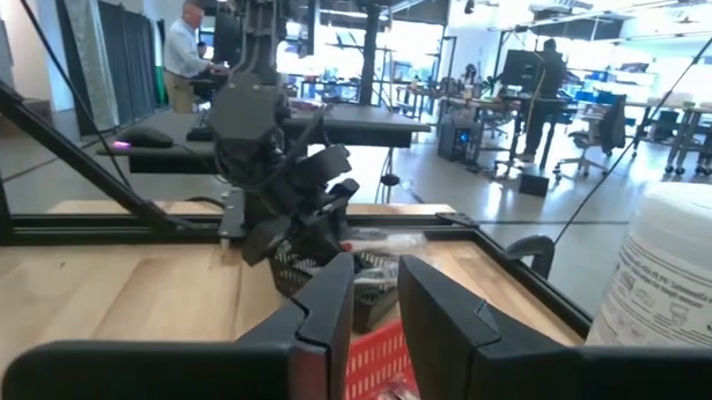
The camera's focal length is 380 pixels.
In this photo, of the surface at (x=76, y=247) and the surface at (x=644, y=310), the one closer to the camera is the surface at (x=644, y=310).
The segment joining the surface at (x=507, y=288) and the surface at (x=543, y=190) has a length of 375.2 cm.
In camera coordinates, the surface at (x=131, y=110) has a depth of 507.6 cm.
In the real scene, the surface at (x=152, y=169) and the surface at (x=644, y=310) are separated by 88.2 cm, point to point.
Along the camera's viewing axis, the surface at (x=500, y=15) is 455.5 cm out.
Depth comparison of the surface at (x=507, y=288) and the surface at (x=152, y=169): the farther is the surface at (x=152, y=169).
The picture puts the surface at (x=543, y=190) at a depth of 385.8 cm.
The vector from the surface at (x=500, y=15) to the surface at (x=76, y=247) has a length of 511.9 cm.
